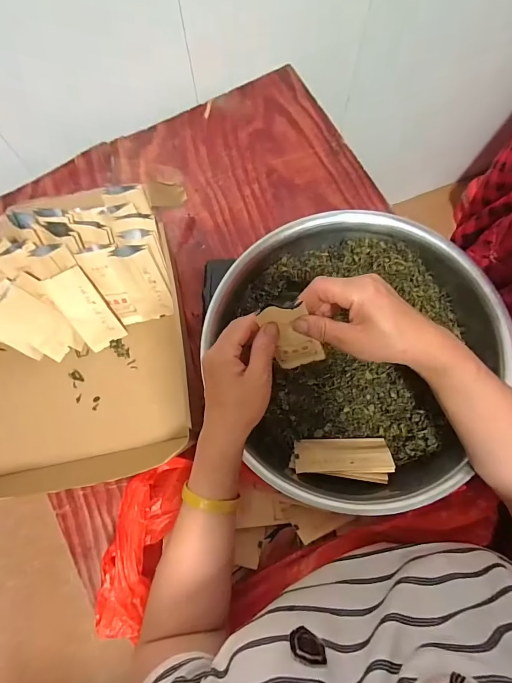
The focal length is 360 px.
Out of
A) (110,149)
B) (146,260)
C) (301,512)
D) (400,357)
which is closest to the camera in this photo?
(400,357)

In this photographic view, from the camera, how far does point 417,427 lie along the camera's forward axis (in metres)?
0.41

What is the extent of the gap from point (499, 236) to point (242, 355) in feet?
1.02

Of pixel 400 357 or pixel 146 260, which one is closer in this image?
pixel 400 357

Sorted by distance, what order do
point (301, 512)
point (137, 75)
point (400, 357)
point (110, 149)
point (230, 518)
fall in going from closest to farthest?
point (400, 357) → point (230, 518) → point (301, 512) → point (110, 149) → point (137, 75)

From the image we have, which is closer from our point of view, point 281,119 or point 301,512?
point 301,512

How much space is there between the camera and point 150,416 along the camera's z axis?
0.49 meters

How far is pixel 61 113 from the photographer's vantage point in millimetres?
619

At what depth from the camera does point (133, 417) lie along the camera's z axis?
48.9cm

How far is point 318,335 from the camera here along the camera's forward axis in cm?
33.5

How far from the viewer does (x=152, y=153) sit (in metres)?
0.60

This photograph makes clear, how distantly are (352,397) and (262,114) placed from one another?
46.8 centimetres

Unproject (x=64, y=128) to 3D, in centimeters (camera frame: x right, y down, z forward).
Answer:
(-30.4, -33.2, 63.0)

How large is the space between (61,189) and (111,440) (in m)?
0.39

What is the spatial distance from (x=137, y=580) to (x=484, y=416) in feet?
1.24

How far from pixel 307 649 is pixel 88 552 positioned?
30.9 centimetres

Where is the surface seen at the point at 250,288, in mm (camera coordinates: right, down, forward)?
(-5, -60, 450)

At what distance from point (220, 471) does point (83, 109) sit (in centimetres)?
63.3

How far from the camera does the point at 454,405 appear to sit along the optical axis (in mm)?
327

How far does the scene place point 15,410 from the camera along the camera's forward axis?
1.598ft

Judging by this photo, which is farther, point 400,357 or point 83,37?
point 83,37

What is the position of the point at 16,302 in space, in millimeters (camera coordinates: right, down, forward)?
(-286, -42, 448)

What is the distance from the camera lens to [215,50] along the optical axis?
0.69m
